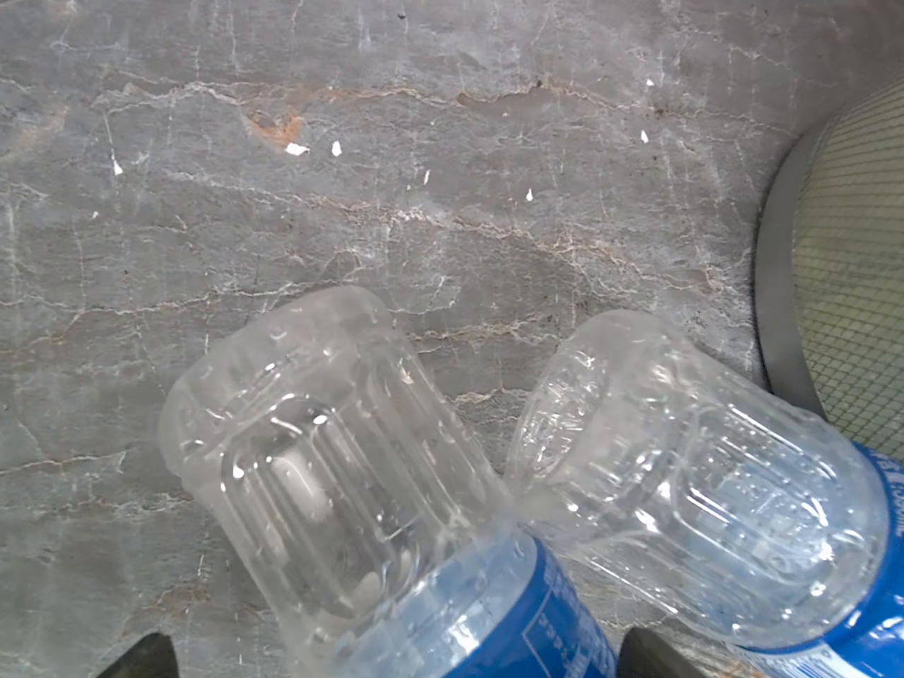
The vertical direction in the image that takes the gripper away from the bottle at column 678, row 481 is down.
The gripper is, relative to the bottle in this image, on the left.
